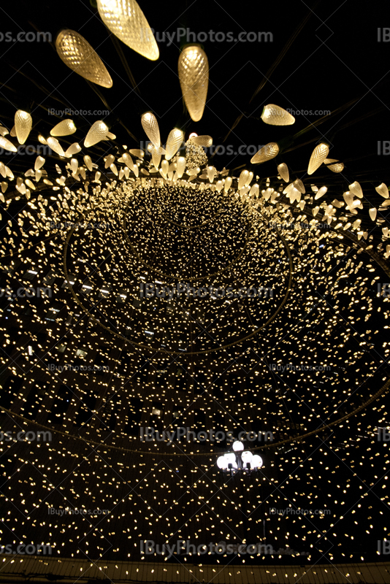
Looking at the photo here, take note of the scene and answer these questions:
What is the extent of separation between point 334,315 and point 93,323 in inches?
195

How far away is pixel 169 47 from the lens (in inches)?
74.2

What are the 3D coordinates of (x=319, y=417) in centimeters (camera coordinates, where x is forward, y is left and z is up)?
(547, -247, -248)

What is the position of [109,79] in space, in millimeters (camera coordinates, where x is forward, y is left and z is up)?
(1111, 342, 857)

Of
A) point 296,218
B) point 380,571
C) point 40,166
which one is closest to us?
point 40,166

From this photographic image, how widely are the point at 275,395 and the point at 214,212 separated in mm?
4383

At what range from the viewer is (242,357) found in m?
6.40

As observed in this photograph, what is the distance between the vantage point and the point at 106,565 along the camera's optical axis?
18.7 ft

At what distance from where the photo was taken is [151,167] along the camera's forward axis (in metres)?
3.08

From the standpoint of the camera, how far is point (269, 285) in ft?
17.5

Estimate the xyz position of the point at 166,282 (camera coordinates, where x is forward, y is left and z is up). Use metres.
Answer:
(5.78, 0.59, 0.19)

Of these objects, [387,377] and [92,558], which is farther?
[92,558]

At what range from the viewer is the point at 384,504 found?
5.43 meters

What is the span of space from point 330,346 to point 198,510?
16.4 feet

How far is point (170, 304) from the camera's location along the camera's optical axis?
6414 mm

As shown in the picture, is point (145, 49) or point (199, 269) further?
point (199, 269)

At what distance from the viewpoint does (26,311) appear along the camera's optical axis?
722 centimetres

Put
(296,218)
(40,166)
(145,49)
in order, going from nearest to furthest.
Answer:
(145,49)
(40,166)
(296,218)

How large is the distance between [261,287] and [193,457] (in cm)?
506

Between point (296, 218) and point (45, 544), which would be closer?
point (296, 218)

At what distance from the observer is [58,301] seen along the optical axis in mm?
6594

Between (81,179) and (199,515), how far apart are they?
739 centimetres

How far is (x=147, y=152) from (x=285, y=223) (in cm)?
229
